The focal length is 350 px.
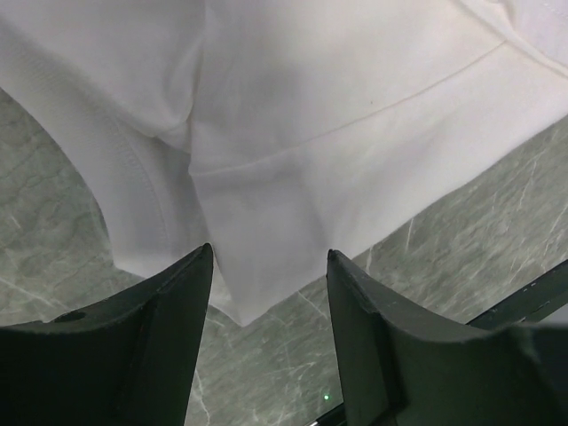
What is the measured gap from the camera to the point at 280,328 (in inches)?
9.32

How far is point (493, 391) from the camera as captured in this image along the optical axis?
0.039 metres

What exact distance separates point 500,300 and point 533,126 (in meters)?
0.281

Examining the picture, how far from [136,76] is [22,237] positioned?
78mm

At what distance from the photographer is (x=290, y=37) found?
0.120 m

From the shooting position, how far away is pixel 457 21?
0.418ft

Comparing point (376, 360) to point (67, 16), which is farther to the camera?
point (67, 16)

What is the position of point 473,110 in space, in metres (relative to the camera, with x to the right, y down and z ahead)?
(0.081, -0.044, 0.146)

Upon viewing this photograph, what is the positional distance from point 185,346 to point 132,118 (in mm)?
77

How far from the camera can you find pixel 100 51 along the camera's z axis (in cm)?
10.4

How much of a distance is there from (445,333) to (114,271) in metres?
0.142

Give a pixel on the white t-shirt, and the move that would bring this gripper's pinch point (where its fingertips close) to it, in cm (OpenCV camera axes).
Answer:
[293,133], offset (1.0, -5.0, -1.2)

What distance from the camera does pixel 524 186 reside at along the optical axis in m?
0.251

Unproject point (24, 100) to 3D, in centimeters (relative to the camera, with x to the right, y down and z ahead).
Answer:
(-8.0, -3.6, 10.7)

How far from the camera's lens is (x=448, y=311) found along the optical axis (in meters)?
0.331

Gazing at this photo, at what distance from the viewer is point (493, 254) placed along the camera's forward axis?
297 millimetres

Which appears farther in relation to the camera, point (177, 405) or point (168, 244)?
point (168, 244)

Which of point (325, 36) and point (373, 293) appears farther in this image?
point (325, 36)
